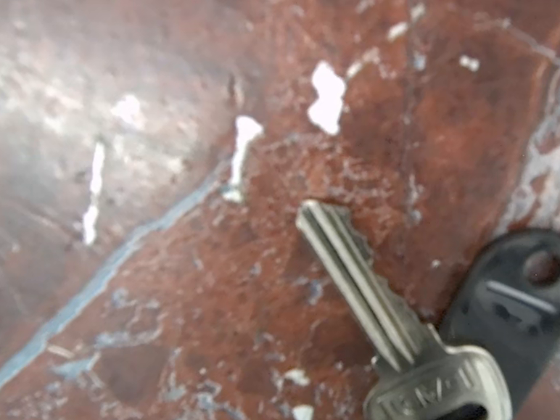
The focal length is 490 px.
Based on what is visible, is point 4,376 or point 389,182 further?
point 4,376

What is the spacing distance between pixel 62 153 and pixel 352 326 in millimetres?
49

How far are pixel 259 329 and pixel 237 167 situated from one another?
0.089ft

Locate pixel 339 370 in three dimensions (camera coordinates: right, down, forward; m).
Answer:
(0.011, 0.027, 0.088)

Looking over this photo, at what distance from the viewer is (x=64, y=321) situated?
0.290 ft

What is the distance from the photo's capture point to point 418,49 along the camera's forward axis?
0.212 feet

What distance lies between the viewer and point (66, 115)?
74mm

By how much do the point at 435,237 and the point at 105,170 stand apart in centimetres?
4.9

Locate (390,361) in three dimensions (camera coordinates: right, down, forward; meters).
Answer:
(0.019, 0.025, 0.083)

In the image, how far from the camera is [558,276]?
74mm

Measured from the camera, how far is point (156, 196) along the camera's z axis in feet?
0.255

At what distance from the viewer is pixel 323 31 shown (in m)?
0.065

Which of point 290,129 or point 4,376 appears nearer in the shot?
point 290,129

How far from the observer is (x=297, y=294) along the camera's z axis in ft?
0.271

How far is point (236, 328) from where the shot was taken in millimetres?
86

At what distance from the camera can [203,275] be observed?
8.3 cm

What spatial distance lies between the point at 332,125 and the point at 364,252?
2.0cm

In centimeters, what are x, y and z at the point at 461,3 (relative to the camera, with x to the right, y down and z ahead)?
(2.4, -2.6, 6.1)

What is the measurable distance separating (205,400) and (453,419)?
0.044 meters
